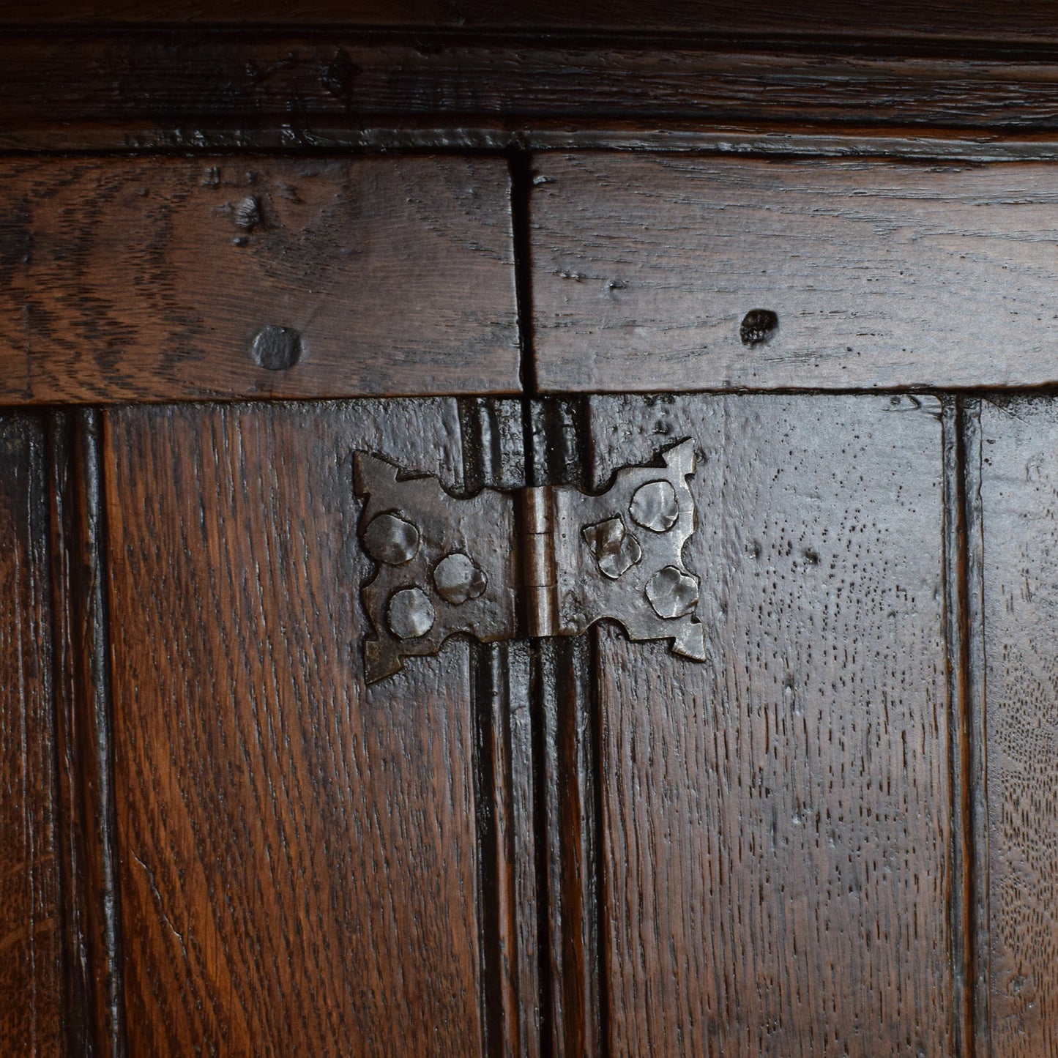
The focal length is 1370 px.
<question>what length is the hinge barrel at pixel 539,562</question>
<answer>4.0 centimetres.</answer>
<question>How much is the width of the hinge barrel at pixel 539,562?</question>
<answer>0.9 centimetres.</answer>
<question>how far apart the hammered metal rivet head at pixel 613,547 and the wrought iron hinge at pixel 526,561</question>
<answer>2.4 centimetres.</answer>
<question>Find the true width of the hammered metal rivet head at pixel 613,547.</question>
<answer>1.5 centimetres.</answer>
